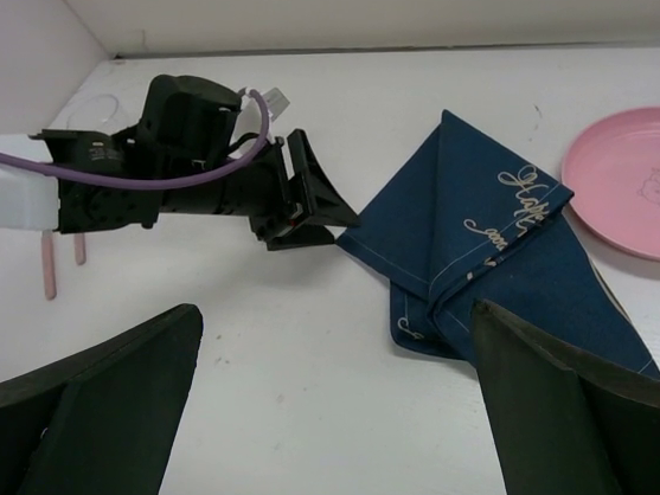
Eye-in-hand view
Input: What's the camera's distance to the spot at (364, 467)?
[a] 18 cm
[b] 27 cm
[c] 41 cm
Output: [c] 41 cm
Input: What's the distance to the spot at (238, 164) from the camera position?
[a] 42 cm
[b] 21 cm
[c] 11 cm
Output: [a] 42 cm
Input: Between the spot at (79, 394) and the spot at (360, 185), how much farther out is the latter?
[a] 303 cm
[b] 50 cm
[c] 92 cm
[d] 167 cm
Output: [b] 50 cm
Input: From this vantage point, how far off is the spot at (372, 397)?
[a] 21 cm
[b] 45 cm
[c] 199 cm
[d] 94 cm
Output: [b] 45 cm
Input: The spot at (595, 180) is how far from the camera?
[a] 30 cm
[b] 50 cm
Output: [b] 50 cm
